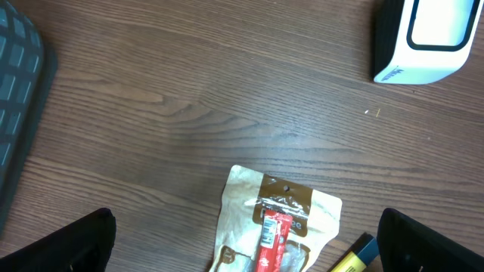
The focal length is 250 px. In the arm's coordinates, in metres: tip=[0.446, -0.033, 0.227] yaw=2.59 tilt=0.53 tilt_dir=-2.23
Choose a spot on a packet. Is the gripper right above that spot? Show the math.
Packet: at (258, 193)
Spot straight below the gripper: (232, 174)
Gap right in the image ≈ 0.033 m
Gap up in the image ≈ -0.023 m
Image right, in the arm's axes = (cos(yaw), sin(yaw)) = (cos(2.59), sin(2.59)) = (-0.852, 0.524)
Image up, in the arm's axes = (-sin(yaw), cos(yaw)) = (-0.524, -0.852)
Move = gap right * image right + gap up * image up = 0.033 * (-0.852, 0.524) + (-0.023) * (-0.524, -0.852) = (-0.016, 0.037) m
New position = tip + move = (0.446, -0.033) + (-0.016, 0.037) = (0.430, 0.004) m
Length of the move = sqrt((-0.016)^2 + 0.037^2) = 0.040 m
Lined up (within 0.02 m)? 0.040 >= 0.02, so no
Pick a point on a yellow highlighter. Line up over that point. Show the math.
Yellow highlighter: at (364, 253)
Spot straight below the gripper: (232, 174)
Gap right in the image ≈ 0.171 m
Gap up in the image ≈ -0.100 m
Image right, in the arm's axes = (cos(yaw), sin(yaw)) = (cos(2.59), sin(2.59)) = (-0.852, 0.524)
Image up, in the arm's axes = (-sin(yaw), cos(yaw)) = (-0.524, -0.852)
Move = gap right * image right + gap up * image up = 0.171 * (-0.852, 0.524) + (-0.100) * (-0.524, -0.852) = (-0.093, 0.175) m
New position = tip + move = (0.446, -0.033) + (-0.093, 0.175) = (0.353, 0.142) m
Length of the move = sqrt((-0.093)^2 + 0.175^2) = 0.198 m
Lined up to begin with (within 0.02 m)? 0.198 >= 0.02, so no
